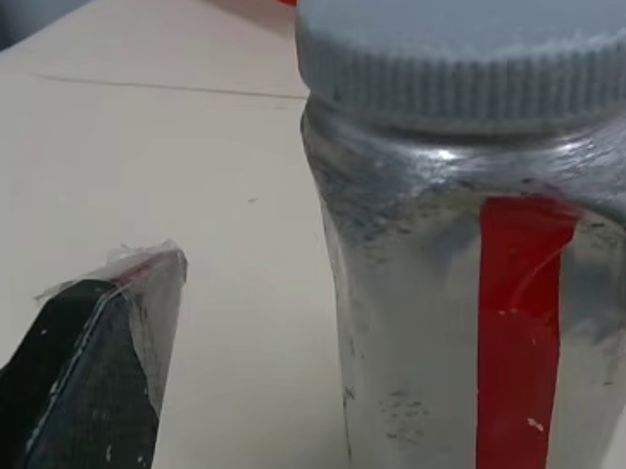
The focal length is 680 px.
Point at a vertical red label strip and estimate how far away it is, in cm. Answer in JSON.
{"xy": [497, 326], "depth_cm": 8.8}
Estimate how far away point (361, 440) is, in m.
0.128
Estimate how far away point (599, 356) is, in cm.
9.5
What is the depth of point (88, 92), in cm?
35.4
